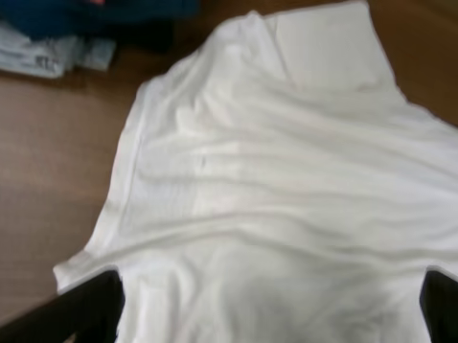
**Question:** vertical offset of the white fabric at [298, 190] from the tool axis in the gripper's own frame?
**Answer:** down: 10.6 cm

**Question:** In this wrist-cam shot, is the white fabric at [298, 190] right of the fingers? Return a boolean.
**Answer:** true

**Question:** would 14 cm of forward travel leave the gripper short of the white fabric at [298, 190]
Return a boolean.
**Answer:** true

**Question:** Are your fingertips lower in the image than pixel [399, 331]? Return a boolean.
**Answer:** false

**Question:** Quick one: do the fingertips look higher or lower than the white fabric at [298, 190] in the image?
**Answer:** lower

